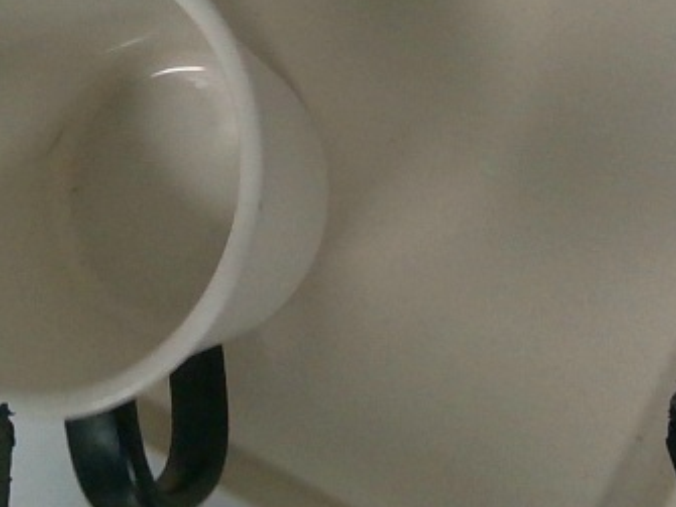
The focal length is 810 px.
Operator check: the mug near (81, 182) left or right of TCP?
Left
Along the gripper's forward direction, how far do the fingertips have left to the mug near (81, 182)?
0.148 meters
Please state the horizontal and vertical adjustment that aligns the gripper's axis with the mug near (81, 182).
0.058 meters left, 0.044 meters down
